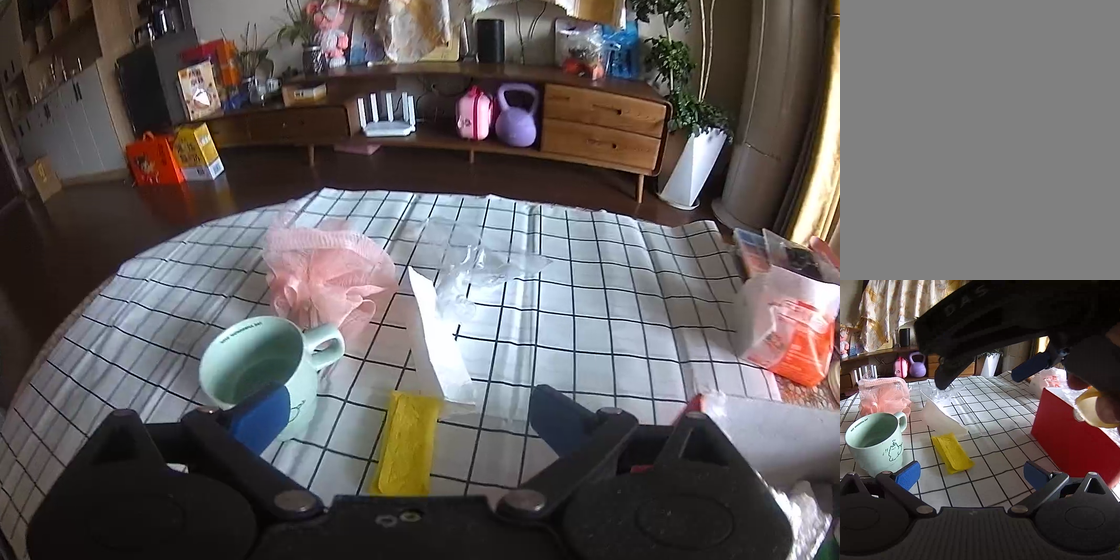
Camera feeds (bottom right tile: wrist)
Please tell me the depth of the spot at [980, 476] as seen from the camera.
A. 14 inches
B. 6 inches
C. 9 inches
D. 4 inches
C
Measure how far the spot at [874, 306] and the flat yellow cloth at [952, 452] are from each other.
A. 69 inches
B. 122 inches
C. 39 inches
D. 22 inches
A
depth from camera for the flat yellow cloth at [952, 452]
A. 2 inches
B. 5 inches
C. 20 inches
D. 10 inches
D
